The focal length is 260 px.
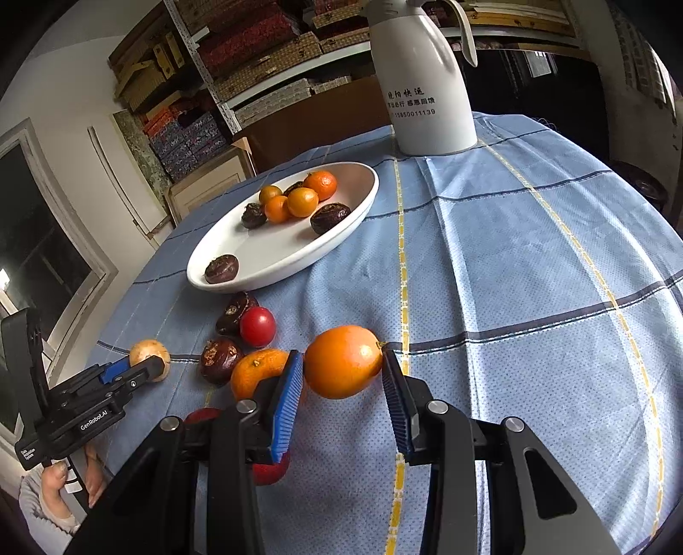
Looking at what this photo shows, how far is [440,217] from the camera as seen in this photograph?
0.754ft

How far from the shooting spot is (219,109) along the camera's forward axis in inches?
38.33

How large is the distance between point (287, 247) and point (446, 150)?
0.28 meters

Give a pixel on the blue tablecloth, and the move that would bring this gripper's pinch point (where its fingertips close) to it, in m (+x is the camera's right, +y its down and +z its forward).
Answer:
(512, 265), offset (0.124, -0.055, 0.036)

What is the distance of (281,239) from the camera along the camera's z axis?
30.2cm

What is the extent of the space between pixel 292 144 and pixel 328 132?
0.589 feet

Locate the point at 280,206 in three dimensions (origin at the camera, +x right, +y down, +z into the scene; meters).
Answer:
(-0.080, -0.106, 0.315)

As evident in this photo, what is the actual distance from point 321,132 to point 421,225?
1058 mm

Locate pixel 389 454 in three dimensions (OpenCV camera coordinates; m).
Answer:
(0.024, 0.083, 0.114)

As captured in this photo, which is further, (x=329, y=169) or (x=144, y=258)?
(x=144, y=258)

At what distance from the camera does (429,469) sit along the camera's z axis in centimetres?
10.1

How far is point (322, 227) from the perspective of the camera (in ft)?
0.84

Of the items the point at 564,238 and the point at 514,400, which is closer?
the point at 514,400

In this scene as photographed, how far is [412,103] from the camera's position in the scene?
30.0 centimetres

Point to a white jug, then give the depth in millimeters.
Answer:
(427, 86), 271 millimeters

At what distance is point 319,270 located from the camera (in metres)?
0.24

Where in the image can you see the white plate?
[273,256]

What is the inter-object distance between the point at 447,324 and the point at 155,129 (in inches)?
71.81

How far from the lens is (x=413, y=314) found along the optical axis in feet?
0.57

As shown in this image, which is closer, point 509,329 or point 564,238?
point 509,329
